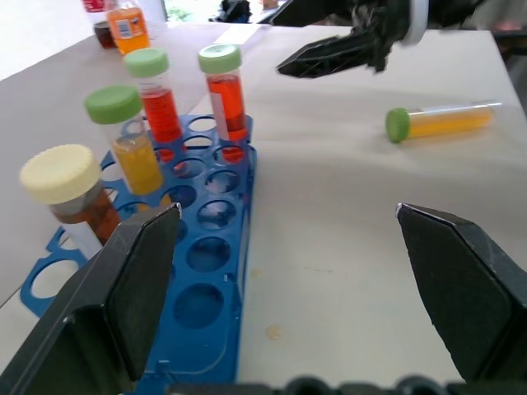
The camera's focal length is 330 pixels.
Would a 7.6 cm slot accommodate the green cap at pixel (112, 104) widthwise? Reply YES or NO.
YES
